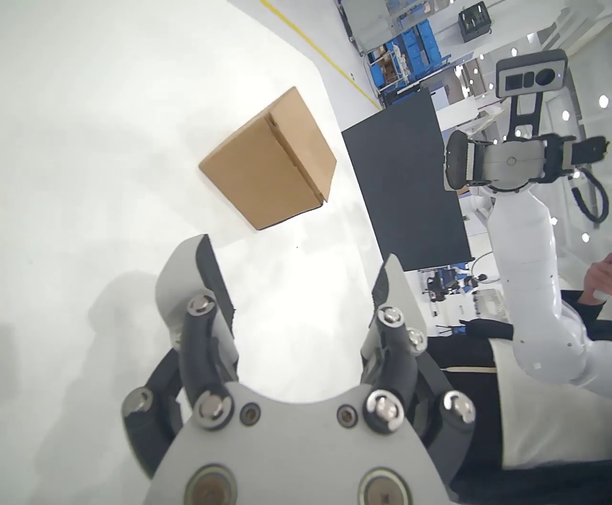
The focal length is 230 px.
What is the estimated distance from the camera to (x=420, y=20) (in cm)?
445.0

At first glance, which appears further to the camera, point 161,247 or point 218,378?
point 161,247

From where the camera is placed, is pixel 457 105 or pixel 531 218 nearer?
pixel 531 218

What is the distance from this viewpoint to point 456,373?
0.572 metres

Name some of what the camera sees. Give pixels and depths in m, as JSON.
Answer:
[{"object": "carton", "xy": [272, 163], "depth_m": 0.180}]

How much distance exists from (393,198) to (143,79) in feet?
3.420

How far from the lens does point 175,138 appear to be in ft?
0.622

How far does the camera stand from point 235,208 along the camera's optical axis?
0.228 metres

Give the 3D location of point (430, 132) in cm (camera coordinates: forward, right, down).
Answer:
(89.2, 53.2, -49.6)

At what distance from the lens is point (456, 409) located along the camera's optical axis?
6.8 cm

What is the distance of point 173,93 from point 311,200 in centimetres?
15.8

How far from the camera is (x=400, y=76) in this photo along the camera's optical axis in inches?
218.15

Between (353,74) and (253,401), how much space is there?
16.971ft

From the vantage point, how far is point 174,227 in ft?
0.569

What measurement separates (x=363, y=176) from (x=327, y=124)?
0.657 metres

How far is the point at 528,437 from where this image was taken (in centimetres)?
42.0

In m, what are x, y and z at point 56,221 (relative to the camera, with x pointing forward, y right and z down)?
(0.118, -0.135, -0.019)

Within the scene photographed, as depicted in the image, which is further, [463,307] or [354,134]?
[463,307]
